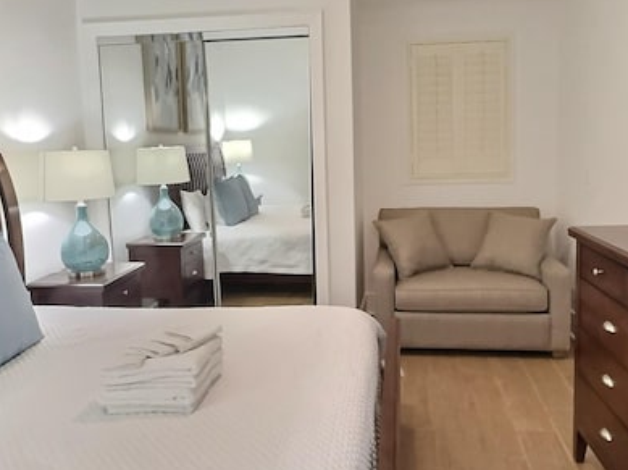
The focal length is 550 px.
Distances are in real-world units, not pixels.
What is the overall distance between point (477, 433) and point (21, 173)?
8.87ft

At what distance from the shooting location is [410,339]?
362 centimetres

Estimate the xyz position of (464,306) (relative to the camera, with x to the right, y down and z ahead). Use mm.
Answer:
(967, 449, 3519)

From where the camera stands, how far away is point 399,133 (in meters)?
4.29

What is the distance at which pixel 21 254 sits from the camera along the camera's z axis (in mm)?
2803

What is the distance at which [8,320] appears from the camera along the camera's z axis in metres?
1.98

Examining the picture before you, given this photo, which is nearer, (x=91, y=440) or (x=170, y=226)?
(x=91, y=440)

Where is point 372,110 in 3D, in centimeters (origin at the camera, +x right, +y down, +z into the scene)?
(47, -100, 428)

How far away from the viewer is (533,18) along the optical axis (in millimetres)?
3993

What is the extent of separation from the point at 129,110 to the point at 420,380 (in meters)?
2.53

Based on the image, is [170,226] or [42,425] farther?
[170,226]

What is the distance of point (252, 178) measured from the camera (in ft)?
12.1

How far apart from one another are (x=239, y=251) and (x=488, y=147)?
6.85 feet

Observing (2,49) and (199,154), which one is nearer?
(2,49)

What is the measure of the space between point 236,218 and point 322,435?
98.0 inches

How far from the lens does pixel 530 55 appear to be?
13.3 ft

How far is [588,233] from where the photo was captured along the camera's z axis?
2075mm

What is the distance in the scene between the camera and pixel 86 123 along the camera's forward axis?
3.67 meters

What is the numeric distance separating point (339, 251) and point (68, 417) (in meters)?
2.29

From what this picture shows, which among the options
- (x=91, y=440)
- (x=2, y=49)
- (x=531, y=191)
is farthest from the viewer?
(x=531, y=191)

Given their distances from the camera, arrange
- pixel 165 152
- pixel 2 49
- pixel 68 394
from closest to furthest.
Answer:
pixel 68 394
pixel 2 49
pixel 165 152

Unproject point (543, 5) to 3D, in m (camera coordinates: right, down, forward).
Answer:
(1.73, -1.74, 3.96)

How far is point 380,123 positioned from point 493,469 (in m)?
2.70
